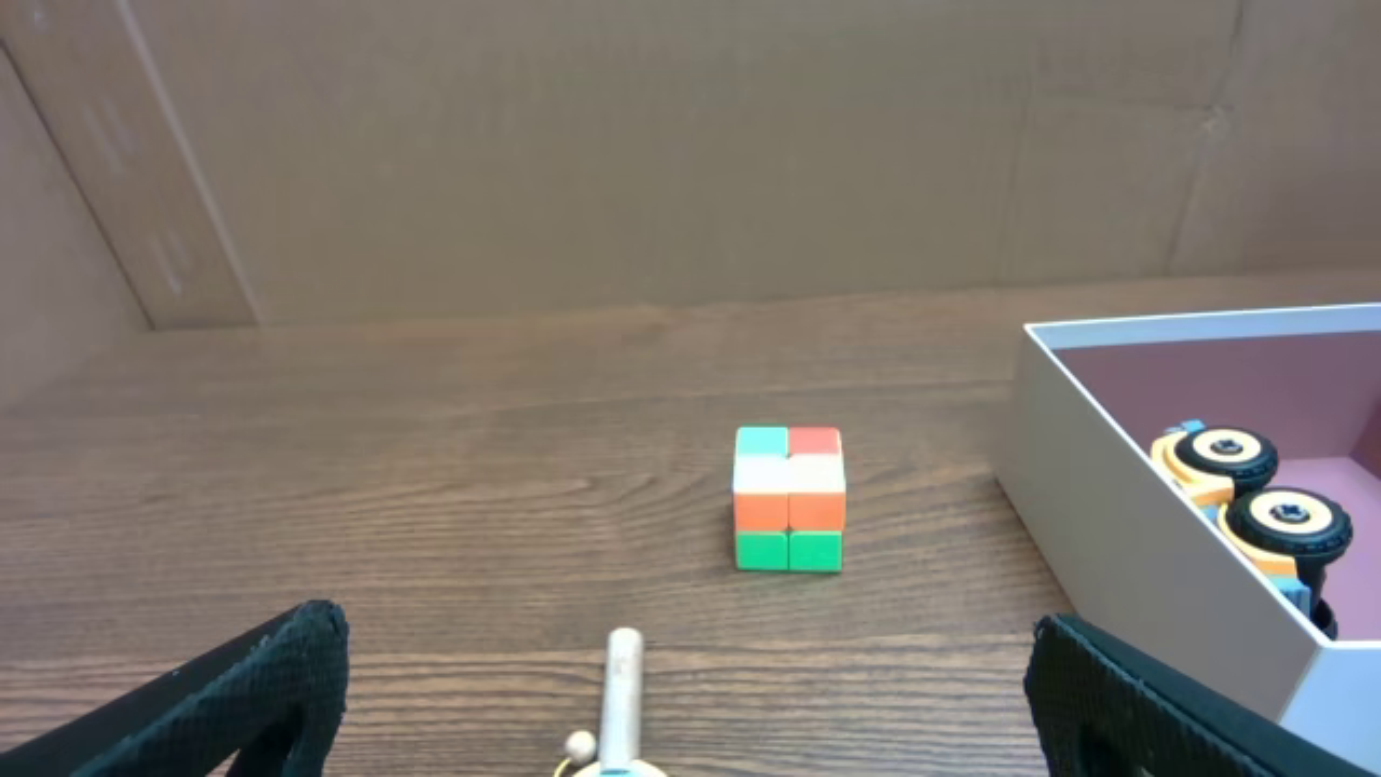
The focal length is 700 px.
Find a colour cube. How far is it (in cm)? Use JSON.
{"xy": [788, 460], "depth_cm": 32.0}
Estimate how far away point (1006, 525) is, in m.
0.34
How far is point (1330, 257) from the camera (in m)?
0.58
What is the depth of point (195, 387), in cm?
54.1
